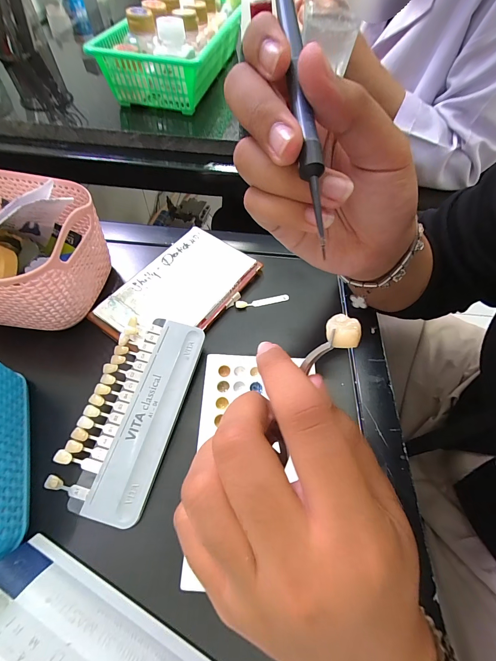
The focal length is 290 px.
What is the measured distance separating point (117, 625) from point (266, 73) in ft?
0.89

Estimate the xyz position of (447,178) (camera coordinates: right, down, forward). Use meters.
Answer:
(0.330, -0.253, 0.467)

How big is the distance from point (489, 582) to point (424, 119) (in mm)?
581

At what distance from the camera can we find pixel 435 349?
0.40m

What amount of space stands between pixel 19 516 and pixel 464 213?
0.41 metres

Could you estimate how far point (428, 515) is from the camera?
342 mm

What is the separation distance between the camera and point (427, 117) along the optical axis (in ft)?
1.41

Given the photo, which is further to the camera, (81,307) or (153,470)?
(81,307)

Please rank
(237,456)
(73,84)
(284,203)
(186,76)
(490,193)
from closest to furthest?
(237,456)
(284,203)
(490,193)
(186,76)
(73,84)

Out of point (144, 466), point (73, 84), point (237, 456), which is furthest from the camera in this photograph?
point (73, 84)

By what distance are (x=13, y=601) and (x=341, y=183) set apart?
0.833 feet

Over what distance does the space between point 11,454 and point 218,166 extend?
1.064ft

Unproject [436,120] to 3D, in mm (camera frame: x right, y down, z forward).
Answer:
(291, -325, 433)

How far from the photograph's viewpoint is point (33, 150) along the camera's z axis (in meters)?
0.32

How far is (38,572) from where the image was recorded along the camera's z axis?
17.0cm

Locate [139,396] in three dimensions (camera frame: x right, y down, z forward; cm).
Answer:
(-8.4, 5.0, 22.6)

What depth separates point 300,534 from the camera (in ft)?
0.28

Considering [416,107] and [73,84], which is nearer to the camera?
[416,107]

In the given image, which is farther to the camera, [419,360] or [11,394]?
[419,360]

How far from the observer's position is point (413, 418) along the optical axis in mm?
395

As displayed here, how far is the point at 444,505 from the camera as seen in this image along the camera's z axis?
339 mm

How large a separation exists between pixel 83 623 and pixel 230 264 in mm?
273

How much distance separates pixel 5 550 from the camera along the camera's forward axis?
0.17 meters
